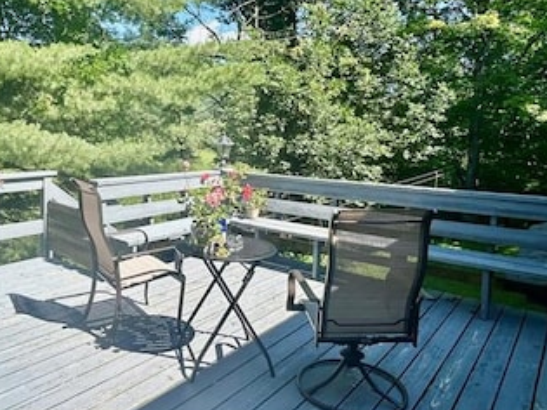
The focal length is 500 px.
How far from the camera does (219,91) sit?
850cm

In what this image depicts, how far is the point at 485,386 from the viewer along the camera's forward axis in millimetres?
2996

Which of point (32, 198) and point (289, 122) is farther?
point (289, 122)

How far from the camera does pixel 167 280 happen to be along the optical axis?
439cm

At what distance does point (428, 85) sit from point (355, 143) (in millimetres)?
2090

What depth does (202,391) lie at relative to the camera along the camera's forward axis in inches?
104

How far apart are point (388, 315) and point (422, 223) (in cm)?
49

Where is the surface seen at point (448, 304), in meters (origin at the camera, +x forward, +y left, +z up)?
(4.28, -1.36, -0.79)

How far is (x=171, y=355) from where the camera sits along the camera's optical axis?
2994 mm

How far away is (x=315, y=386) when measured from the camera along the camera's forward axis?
2.78m

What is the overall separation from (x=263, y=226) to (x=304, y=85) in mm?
5116

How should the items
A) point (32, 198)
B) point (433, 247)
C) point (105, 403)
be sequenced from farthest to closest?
point (32, 198) → point (433, 247) → point (105, 403)

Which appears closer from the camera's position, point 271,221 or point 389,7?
point 271,221

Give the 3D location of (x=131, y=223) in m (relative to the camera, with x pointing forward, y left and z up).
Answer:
(6.18, 1.86, -0.23)

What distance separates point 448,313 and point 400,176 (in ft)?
26.2

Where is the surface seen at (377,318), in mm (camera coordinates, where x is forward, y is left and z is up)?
(2566, -485, -550)

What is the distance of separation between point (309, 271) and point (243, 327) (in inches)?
73.9

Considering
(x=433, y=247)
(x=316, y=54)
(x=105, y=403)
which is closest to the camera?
(x=105, y=403)

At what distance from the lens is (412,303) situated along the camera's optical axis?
8.47 feet

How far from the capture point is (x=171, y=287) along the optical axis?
13.9 ft

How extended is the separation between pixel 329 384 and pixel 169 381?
88 centimetres

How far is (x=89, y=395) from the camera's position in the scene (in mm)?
2498

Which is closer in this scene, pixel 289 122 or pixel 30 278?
pixel 30 278
